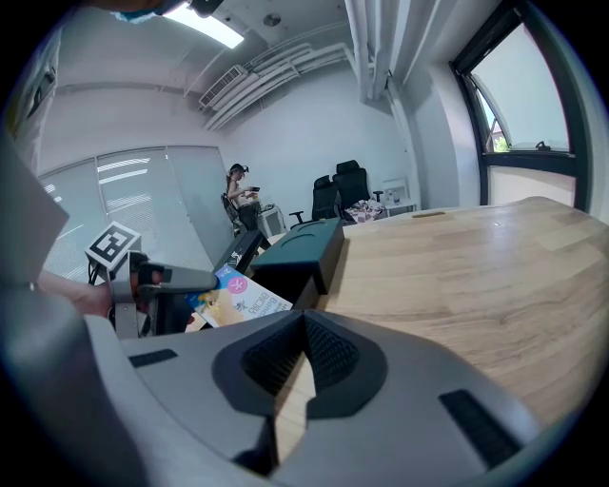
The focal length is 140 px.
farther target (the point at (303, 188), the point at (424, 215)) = The point at (303, 188)
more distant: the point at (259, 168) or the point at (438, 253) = The point at (259, 168)
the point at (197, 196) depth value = 2.12 metres
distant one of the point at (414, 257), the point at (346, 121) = The point at (346, 121)
